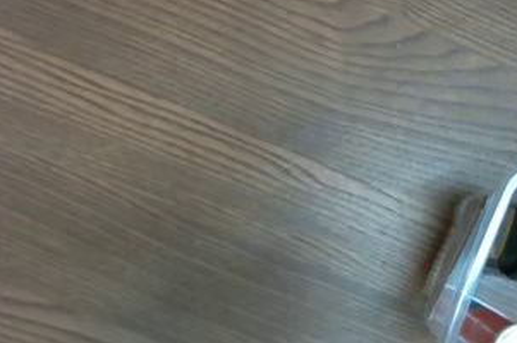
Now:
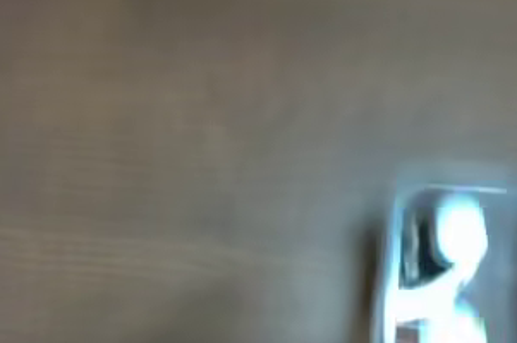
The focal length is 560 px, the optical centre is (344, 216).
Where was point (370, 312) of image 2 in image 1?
[433, 271]
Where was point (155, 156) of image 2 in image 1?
[266, 46]
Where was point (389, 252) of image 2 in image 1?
[481, 230]
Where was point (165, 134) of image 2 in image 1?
[282, 26]
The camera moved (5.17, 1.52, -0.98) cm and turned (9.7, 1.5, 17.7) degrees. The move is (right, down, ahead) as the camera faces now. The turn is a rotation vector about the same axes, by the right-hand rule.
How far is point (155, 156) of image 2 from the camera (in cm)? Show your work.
Match in image 1: (266, 46)
Lens distortion: small
Without the rotation = (266, 46) rotated by (-9.7, -1.5, -17.7) degrees = (221, 176)
Disparity in x = 221 − 155 = 66 px
Pixels from centre = 221 − 344 = -123 px
Depth = (focal length × move right − pixels from centre × move ahead) ÷ disparity = (560 × 5.17 − (-123) × (-0.98)) ÷ 66 = (2895.2 − 120.54) ÷ 66 = 2774.66 ÷ 66 = 42.0 cm
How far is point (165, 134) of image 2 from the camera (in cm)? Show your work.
Match in image 1: (282, 26)
Lens distortion: small
Without the rotation = (282, 26) rotated by (-9.7, -1.5, -17.7) degrees = (231, 154)
Disparity in x = 231 − 165 = 66 px
Pixels from centre = 231 − 344 = -113 px
Depth = (focal length × move right − pixels from centre × move ahead) ÷ disparity = (560 × 5.17 − (-113) × (-0.98)) ÷ 66 = (2895.2 − 110.74) ÷ 66 = 2784.46 ÷ 66 = 42.2 cm
